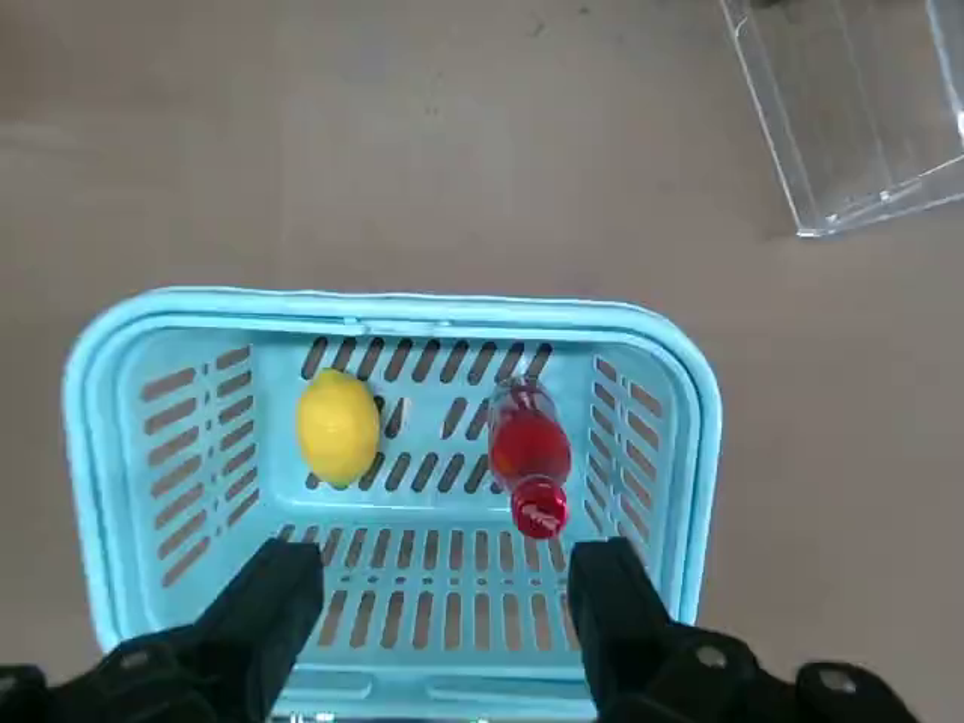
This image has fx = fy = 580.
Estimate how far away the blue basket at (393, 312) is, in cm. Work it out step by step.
Physical span ≈ 32.2 cm
Edge pixels: (74, 498), (711, 520)
Span in the image = √((711 - 74)² + (520 - 498)²) = 637 px
Distance = focal length · physical span / span in the image = 580 · 32.2 / 637 = 29.3 cm
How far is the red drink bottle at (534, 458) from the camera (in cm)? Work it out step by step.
Physical span ≈ 4.8 cm
Edge pixels: (490, 458), (571, 458)
Span in the image = 571 - 490 = 81 px
Distance = focal length · physical span / span in the image = 580 · 4.8 / 81 = 34.4 cm
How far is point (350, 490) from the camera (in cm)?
48.2
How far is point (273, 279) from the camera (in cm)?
44.4
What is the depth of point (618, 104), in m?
0.419
